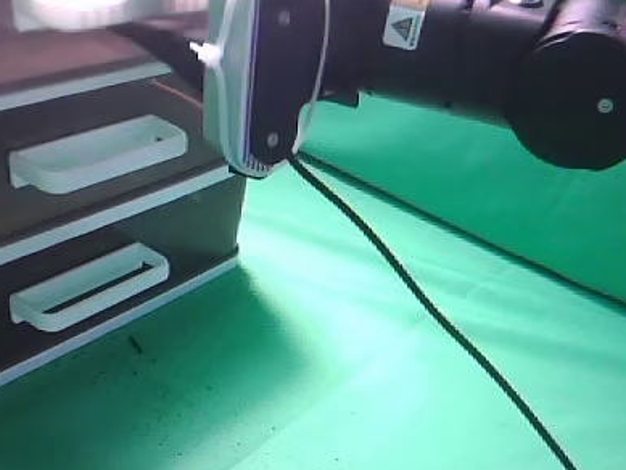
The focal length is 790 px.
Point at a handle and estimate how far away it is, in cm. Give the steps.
Location: (78, 287)
Endpoints: (13, 322), (164, 259)
Span in the image = √((164 - 13)² + (322 - 259)²) = 164 px
Physical span ≈ 10.4 cm
Depth = focal length × physical span / span in the image = 790 × 10.4 / 164 = 50.1 cm
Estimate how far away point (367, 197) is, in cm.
78.5
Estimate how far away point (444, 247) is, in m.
0.745
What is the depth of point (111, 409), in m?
0.504
